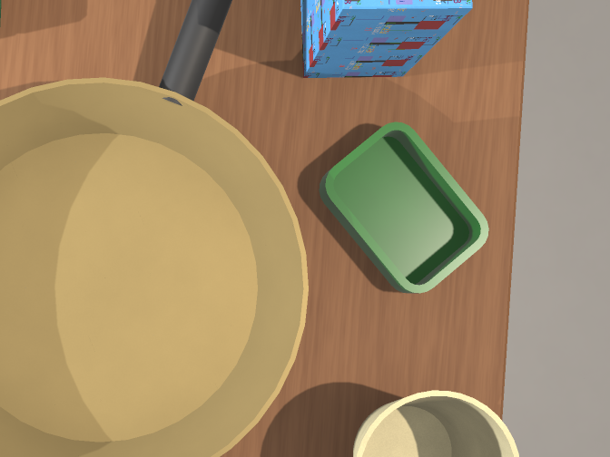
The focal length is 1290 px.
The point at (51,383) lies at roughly 773 mm from the camera.
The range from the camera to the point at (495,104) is 813 mm.
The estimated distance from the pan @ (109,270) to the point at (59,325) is 44 mm.
